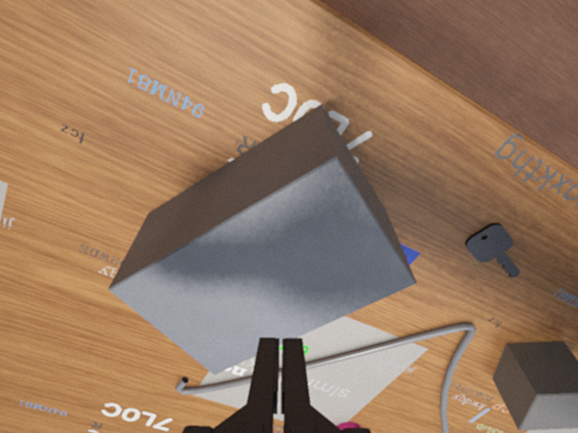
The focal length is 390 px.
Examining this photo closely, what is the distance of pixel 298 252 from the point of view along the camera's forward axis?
0.176m

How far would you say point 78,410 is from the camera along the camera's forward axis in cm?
35.7

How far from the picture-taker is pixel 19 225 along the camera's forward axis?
0.813ft

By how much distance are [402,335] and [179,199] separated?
0.668 ft

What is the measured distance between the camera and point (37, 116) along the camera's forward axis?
210 millimetres

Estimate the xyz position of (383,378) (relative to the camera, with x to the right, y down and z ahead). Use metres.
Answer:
(0.082, 0.141, 0.341)

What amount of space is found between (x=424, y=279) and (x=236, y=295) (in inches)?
5.94

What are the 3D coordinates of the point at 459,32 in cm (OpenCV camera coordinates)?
(43.8, -47.3, 99.6)

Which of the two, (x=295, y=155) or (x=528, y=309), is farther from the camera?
(x=528, y=309)

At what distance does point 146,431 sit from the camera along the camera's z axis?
37.8cm

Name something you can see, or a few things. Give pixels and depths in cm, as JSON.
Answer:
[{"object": "cube", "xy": [544, 385], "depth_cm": 28.5}, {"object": "box", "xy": [264, 248], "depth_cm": 17.5}, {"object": "key", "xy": [493, 247], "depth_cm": 26.0}]

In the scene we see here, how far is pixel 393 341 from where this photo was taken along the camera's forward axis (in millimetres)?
309

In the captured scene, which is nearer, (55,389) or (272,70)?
(272,70)

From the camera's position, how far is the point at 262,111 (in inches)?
8.30

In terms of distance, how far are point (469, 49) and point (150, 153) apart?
1.049 m

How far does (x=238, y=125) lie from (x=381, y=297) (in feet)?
0.386

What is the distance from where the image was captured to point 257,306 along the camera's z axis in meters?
0.194
